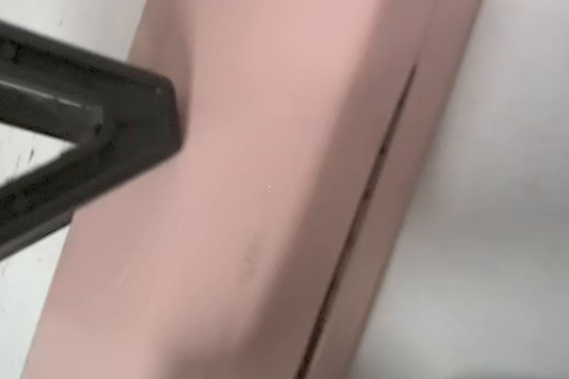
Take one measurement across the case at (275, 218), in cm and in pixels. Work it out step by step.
True size: about 4.9 cm
Edge pixels: (146, 174), (389, 257)
Size in the image = sqrt((389 - 146)^2 + (257 - 174)^2) = 257 px
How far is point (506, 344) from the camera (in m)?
0.088
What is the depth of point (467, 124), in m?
0.100
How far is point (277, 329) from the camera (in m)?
0.089
